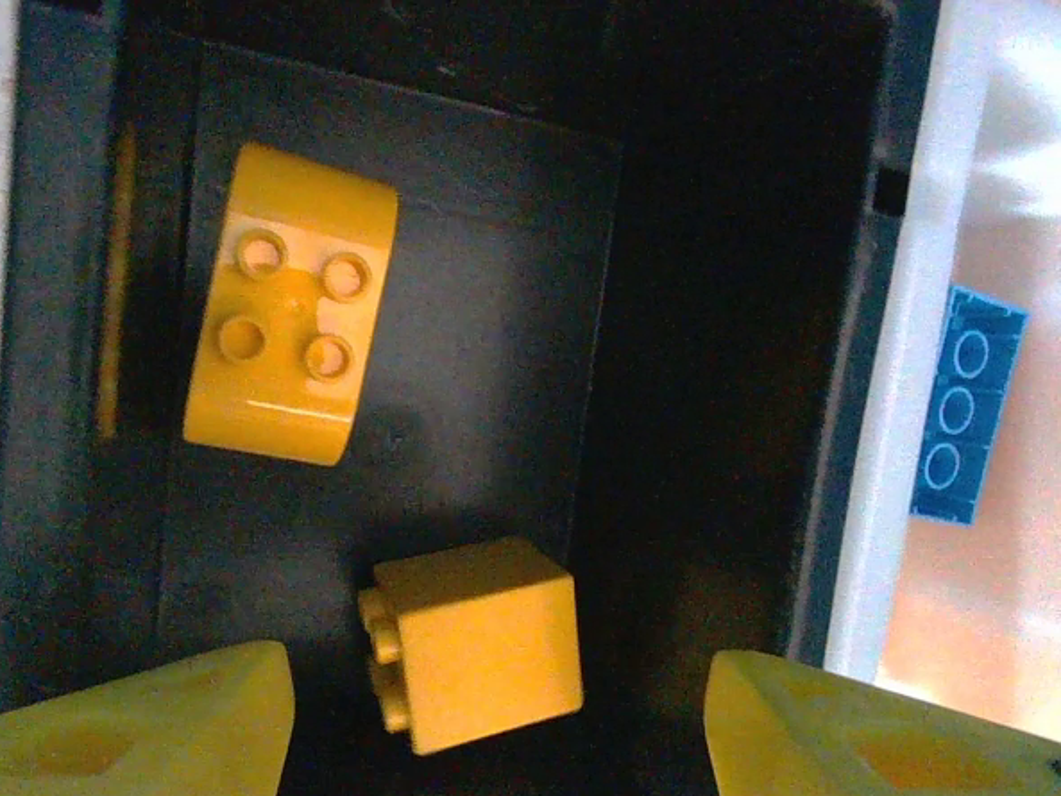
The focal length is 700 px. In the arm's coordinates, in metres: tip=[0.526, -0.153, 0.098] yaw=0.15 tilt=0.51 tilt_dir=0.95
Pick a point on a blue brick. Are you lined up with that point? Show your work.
Blue brick: at (972, 401)
Going straight down, the gripper lands at: (381, 537)
Offset right in the picture ≈ 0.161 m
Offset up in the picture ≈ 0.030 m
Picture right, in the arm's axes = (cos(yaw), sin(yaw)) = (cos(0.15), sin(0.15)) = (0.989, 0.149)
Picture up, in the arm's axes = (-sin(yaw), cos(yaw)) = (-0.149, 0.989)
Move = offset right × picture right + offset up × picture up = 0.161 × (0.989, 0.149) + 0.030 × (-0.149, 0.989) = (0.155, 0.054) m
New position = tip + move = (0.526, -0.153) + (0.155, 0.054) = (0.681, -0.099) m
Length of the move = √(0.155² + 0.054²) = 0.164 m
Lined up (within 0.02 m)? 0.164 ≥ 0.02, so no
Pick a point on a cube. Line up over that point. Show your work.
Cube: at (482, 643)
Going straight down, the gripper lands at: (381, 537)
Offset right in the picture ≈ 0.014 m
Offset up in the picture ≈ -0.015 m
Picture right, in the arm's axes = (cos(yaw), sin(yaw)) = (cos(0.15), sin(0.15)) = (0.989, 0.149)
Picture up, in the arm's axes = (-sin(yaw), cos(yaw)) = (-0.149, 0.989)
Move = offset right × picture right + offset up × picture up = 0.014 × (0.989, 0.149) + (-0.015) × (-0.149, 0.989) = (0.016, -0.013) m
New position = tip + move = (0.526, -0.153) + (0.016, -0.013) = (0.542, -0.166) m
Length of the move = √(0.016² + (-0.013)²) = 0.021 m
Lined up to begin with (within 0.02 m)? 0.021 ≥ 0.02, so no
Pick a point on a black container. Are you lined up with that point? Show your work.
Black container: at (59, 535)
Going straight down, the gripper lands at: (381, 537)
Offset right in the picture ≈ -0.052 m
Offset up in the picture ≈ 0.022 m
Picture right, in the arm's axes = (cos(yaw), sin(yaw)) = (cos(0.15), sin(0.15)) = (0.989, 0.149)
Picture up, in the arm's axes = (-sin(yaw), cos(yaw)) = (-0.149, 0.989)
Move = offset right × picture right + offset up × picture up = -0.052 × (0.989, 0.149) + 0.022 × (-0.149, 0.989) = (-0.055, 0.014) m
New position = tip + move = (0.526, -0.153) + (-0.055, 0.014) = (0.471, -0.139) m
Length of the move = √((-0.055)² + 0.014²) = 0.057 m
Lined up (within 0.02 m)? 0.057 ≥ 0.02, so no
